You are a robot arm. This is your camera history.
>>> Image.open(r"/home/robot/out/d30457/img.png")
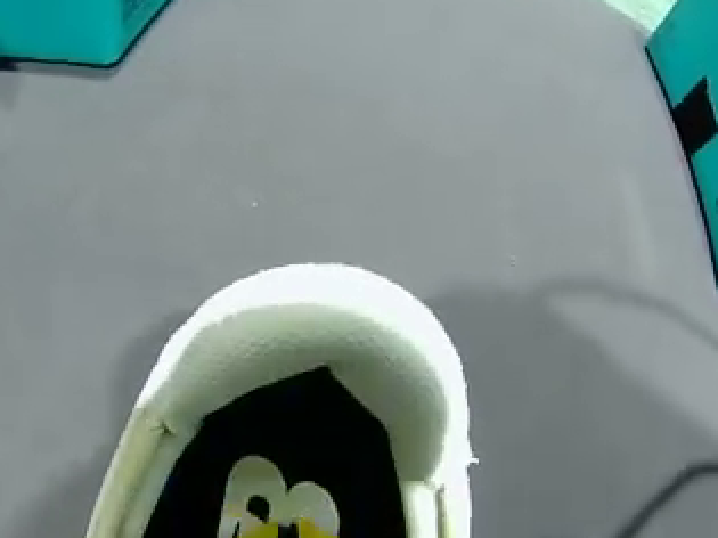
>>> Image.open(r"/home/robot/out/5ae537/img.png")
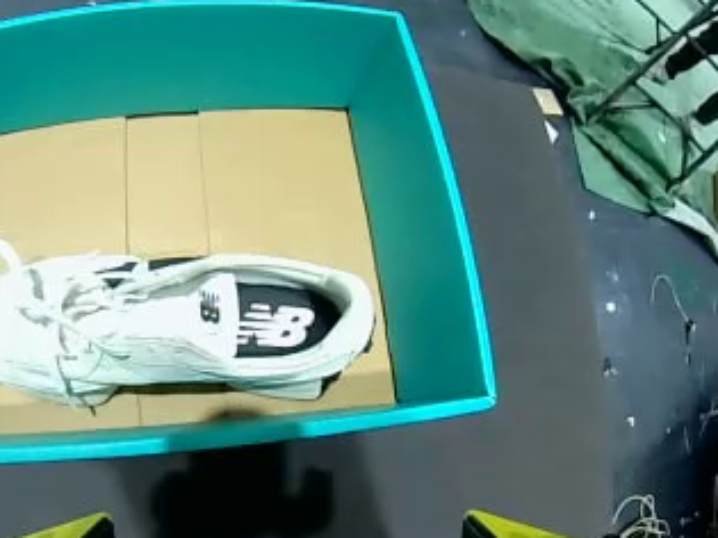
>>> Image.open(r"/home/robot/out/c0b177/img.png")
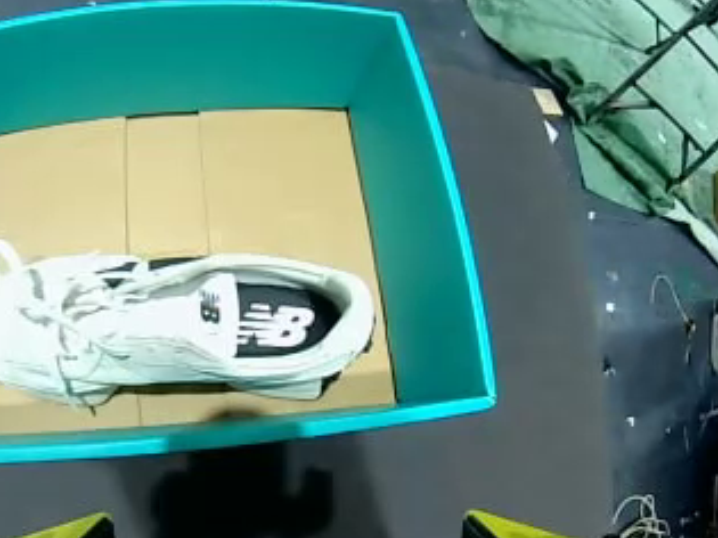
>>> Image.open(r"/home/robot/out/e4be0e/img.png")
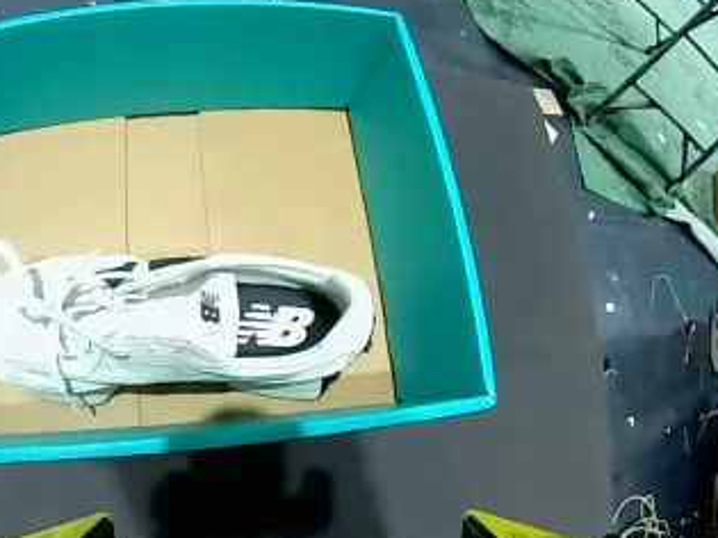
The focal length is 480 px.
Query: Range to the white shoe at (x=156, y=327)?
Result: ~263 mm
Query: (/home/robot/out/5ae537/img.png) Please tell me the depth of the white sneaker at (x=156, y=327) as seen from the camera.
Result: ~263 mm
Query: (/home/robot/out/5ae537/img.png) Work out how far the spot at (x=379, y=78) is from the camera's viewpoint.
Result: ~390 mm
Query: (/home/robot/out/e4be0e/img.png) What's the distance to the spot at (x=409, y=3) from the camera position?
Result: ~1742 mm
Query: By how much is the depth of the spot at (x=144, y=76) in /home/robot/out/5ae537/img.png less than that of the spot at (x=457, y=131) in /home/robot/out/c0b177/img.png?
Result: 170 mm
